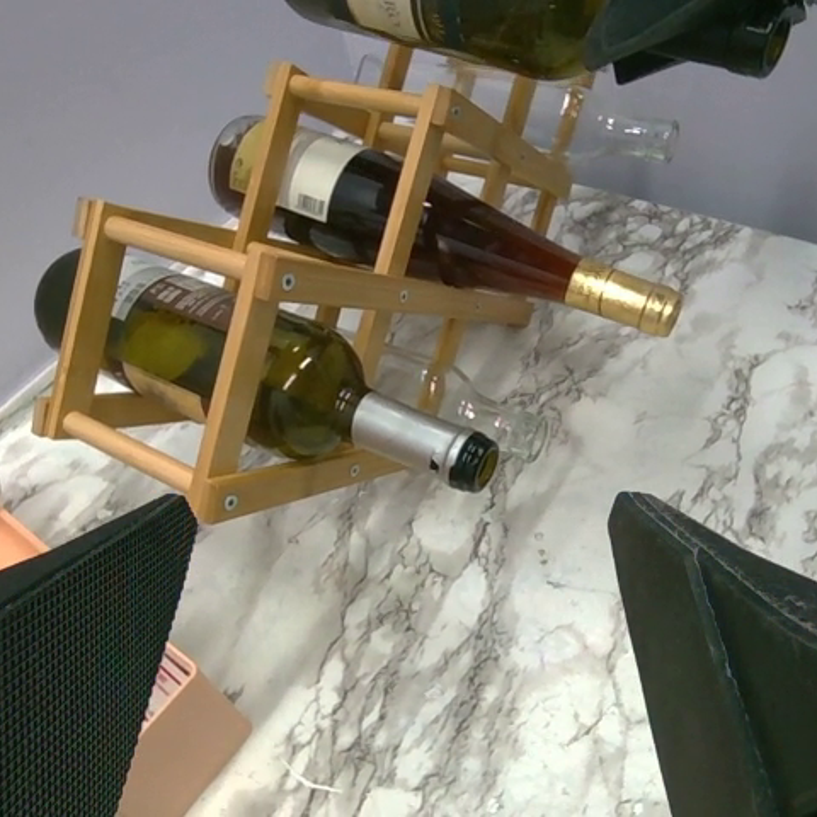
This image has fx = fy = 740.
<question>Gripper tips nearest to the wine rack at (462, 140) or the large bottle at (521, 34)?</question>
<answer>The large bottle</answer>
